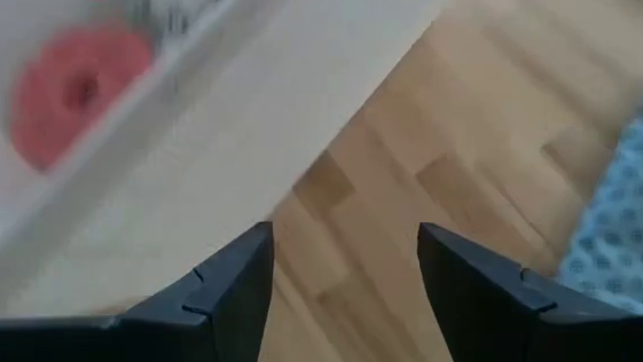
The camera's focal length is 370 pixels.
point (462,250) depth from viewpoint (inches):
3.4
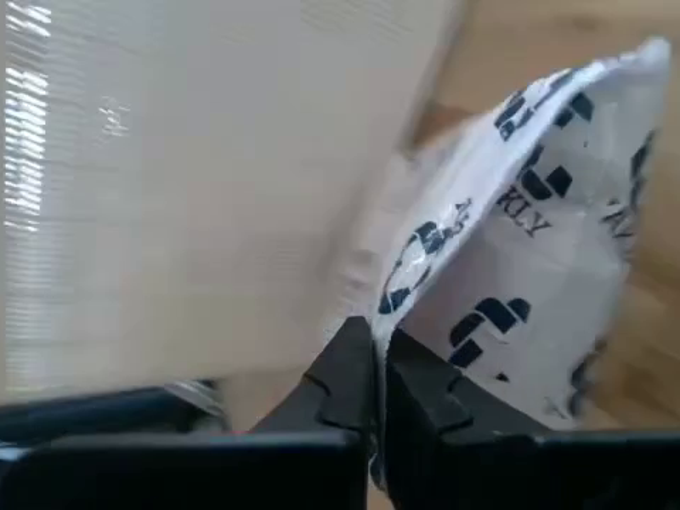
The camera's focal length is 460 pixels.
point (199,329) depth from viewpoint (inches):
11.1
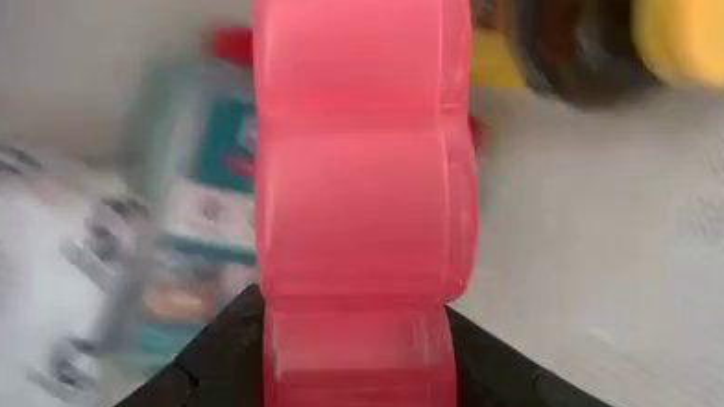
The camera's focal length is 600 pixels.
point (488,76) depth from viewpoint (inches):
8.6
